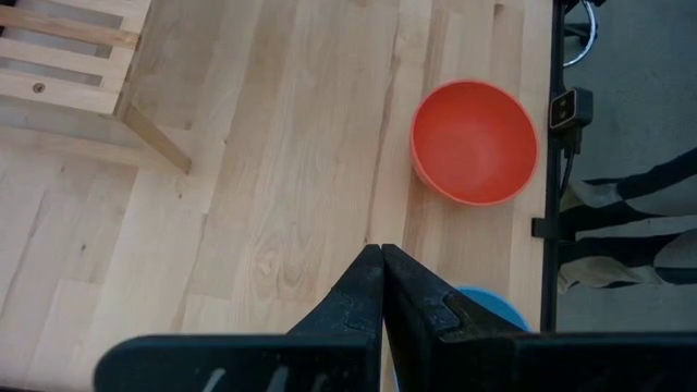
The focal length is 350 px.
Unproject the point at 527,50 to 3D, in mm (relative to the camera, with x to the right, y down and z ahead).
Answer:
(258, -218, 512)

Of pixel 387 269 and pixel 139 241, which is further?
pixel 139 241

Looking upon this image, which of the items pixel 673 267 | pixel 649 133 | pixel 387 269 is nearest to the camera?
pixel 387 269

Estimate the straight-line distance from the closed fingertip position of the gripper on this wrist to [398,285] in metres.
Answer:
0.031

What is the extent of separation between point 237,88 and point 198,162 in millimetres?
108

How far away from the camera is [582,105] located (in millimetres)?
441

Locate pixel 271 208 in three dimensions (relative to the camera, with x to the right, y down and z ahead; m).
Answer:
(-0.096, 0.011, 0.426)

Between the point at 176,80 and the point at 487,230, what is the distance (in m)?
0.440

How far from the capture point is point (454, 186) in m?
0.445

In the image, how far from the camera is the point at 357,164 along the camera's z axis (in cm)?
44.8

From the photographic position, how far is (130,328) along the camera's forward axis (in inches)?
15.08

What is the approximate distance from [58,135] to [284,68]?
0.931 ft

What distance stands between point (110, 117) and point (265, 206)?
19.2 cm

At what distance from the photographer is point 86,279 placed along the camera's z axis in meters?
0.389

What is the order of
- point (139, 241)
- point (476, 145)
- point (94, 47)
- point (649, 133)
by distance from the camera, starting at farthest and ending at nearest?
point (649, 133), point (476, 145), point (139, 241), point (94, 47)

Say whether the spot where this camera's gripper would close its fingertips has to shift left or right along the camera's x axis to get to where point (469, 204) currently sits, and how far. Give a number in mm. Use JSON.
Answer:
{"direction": "right", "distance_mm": 118}

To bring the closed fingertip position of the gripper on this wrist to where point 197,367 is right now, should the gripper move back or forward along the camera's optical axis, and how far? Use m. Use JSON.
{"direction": "back", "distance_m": 0.075}

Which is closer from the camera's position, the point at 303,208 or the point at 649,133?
the point at 303,208

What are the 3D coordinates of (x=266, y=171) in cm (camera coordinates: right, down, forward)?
(-10.5, -3.5, 43.4)

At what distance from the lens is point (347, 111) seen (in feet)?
1.515

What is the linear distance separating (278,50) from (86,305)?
14.96 inches

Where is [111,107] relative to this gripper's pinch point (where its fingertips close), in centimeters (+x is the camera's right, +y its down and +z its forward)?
(-19.0, -8.8, 15.2)

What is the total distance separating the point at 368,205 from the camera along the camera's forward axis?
439 mm

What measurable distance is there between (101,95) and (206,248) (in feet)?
0.656

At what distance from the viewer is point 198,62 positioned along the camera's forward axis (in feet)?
1.490

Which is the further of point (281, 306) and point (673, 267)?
point (673, 267)

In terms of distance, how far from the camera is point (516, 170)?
413 millimetres
